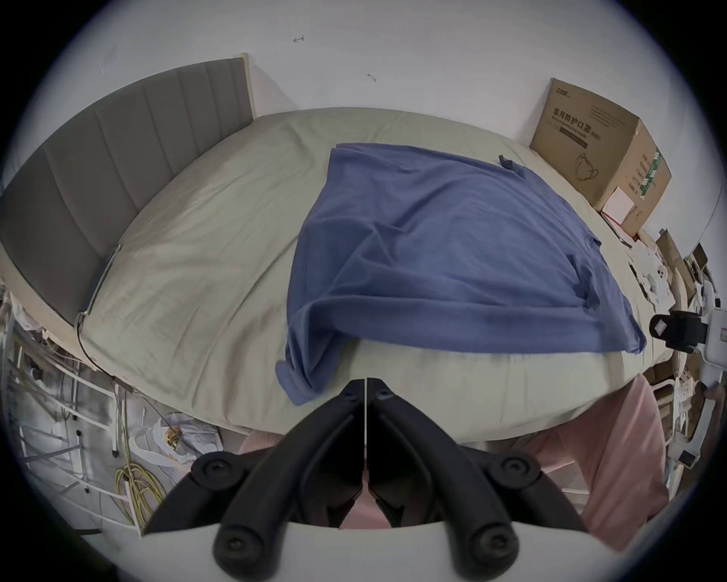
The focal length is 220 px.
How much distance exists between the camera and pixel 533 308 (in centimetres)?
18.6

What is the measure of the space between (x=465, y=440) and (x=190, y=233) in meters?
0.42

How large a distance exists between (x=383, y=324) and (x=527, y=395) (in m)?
0.16

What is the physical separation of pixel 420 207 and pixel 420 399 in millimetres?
245

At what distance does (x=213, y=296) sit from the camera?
195mm

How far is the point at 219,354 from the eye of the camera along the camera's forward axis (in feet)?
0.53

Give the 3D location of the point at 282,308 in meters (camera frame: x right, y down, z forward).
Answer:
(-0.075, 0.015, 0.191)

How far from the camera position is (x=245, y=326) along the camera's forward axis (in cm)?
17.9

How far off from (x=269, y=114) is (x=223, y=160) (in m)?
0.66

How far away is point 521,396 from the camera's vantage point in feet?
0.50

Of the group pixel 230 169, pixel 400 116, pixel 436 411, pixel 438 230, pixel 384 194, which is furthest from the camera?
pixel 400 116

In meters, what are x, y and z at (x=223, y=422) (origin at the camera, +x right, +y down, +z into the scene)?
(-0.117, 0.108, 0.132)

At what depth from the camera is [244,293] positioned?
199 millimetres

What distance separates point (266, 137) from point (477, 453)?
0.76 meters

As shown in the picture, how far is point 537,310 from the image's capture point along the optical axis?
0.19 meters

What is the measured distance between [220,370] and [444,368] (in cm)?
19.4

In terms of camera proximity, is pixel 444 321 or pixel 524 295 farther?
pixel 524 295

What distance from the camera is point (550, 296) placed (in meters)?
0.20

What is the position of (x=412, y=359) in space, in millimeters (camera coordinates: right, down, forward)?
(41, 57, 171)

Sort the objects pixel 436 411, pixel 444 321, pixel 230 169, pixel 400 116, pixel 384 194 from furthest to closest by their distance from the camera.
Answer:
pixel 400 116
pixel 230 169
pixel 384 194
pixel 444 321
pixel 436 411

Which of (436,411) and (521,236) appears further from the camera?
(521,236)

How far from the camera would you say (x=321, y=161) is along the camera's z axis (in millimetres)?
372

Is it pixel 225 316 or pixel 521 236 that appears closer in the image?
pixel 225 316
